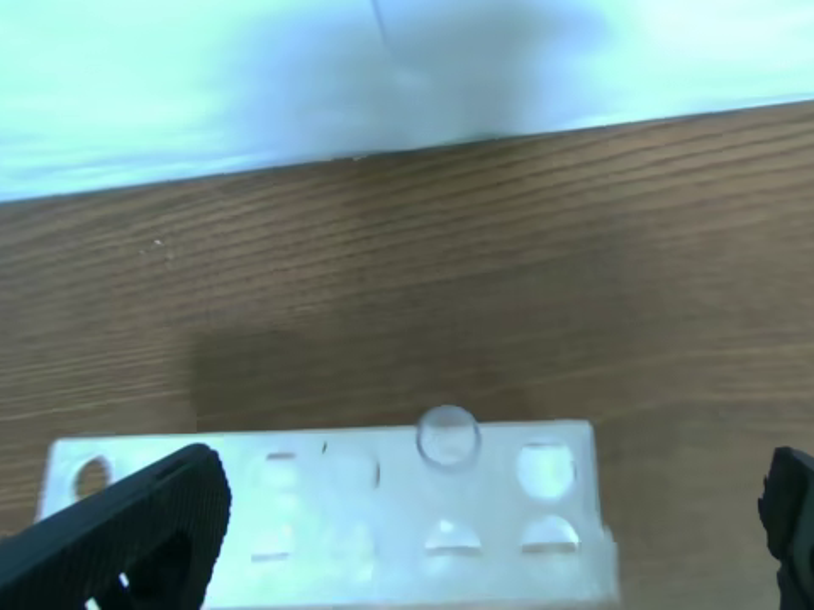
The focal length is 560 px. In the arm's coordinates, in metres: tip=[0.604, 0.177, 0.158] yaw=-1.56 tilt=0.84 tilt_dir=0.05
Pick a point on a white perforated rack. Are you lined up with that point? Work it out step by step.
White perforated rack: pixel (368, 526)
Spot straight below the gripper: (504, 493)
Gap right in the image ≈ -0.044 m
Gap up in the image ≈ -0.011 m
Image right, in the arm's axes = (cos(yaw), sin(yaw)) = (cos(-1.56), sin(-1.56)) = (0.011, -1.000)
Image up, in the arm's axes = (-sin(yaw), cos(yaw)) = (1.000, 0.011)
Move = gap right × image right + gap up × image up = -0.044 × (0.011, -1.000) + (-0.011) × (1.000, 0.011) = (-0.011, 0.044) m
Target = tip + move = (0.604, 0.177) + (-0.011, 0.044) = (0.593, 0.221) m
Length of the move = √((-0.011)² + 0.044²) = 0.045 m
Lined up (within 0.02 m)? 0.045 ≥ 0.02, so no
